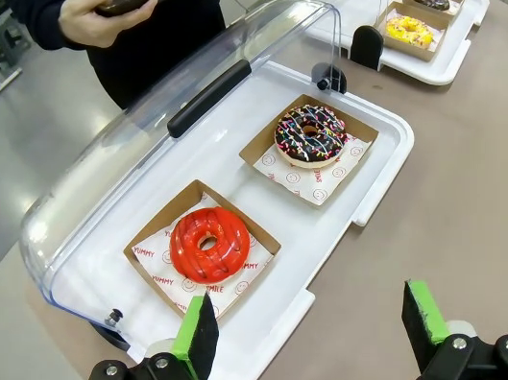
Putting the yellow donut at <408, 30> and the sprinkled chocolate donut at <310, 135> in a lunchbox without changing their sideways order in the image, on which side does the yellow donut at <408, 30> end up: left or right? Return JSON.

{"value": "right"}

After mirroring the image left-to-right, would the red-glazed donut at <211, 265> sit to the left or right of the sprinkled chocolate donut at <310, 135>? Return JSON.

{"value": "right"}

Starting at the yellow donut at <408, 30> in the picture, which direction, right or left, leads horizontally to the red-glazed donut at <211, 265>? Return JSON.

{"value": "left"}

